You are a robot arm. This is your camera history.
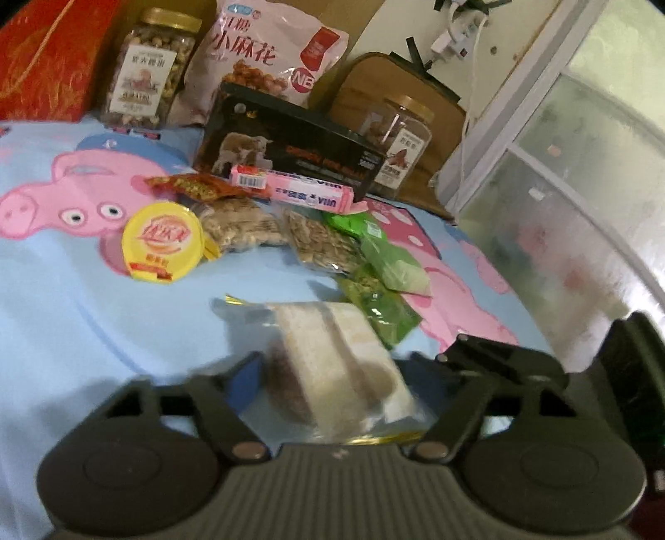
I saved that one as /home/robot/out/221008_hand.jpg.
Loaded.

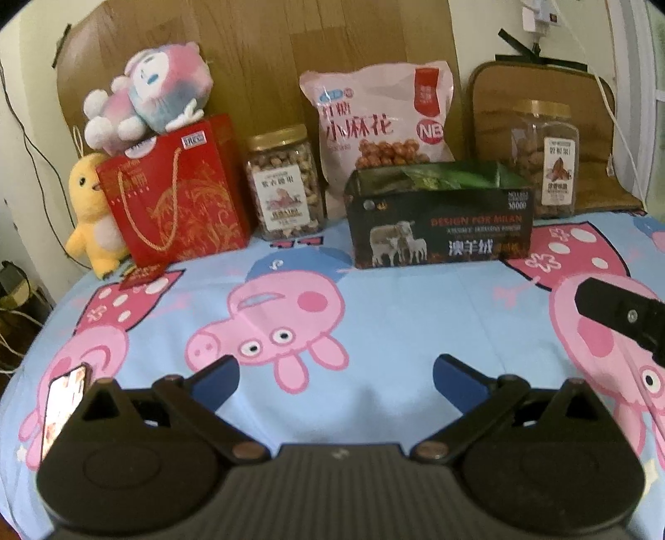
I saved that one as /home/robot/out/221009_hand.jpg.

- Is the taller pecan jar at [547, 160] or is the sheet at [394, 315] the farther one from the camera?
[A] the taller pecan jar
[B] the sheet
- [A] the taller pecan jar
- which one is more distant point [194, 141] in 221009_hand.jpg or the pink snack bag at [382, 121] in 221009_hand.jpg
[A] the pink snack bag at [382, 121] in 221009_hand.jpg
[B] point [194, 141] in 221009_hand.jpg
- [A] the pink snack bag at [382, 121] in 221009_hand.jpg
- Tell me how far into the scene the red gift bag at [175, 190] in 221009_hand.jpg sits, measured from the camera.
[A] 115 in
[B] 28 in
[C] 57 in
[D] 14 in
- [D] 14 in
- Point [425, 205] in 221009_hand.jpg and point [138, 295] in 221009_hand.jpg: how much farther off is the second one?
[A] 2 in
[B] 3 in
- [B] 3 in
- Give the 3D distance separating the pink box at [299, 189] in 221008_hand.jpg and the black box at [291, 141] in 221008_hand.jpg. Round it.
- 2 in.
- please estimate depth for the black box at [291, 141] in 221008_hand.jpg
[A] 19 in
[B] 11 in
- [B] 11 in
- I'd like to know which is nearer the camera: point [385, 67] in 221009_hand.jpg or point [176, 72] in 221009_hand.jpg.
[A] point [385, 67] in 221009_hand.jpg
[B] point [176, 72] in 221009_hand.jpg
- [B] point [176, 72] in 221009_hand.jpg
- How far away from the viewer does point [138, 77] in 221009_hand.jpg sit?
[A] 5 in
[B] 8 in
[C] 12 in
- [C] 12 in
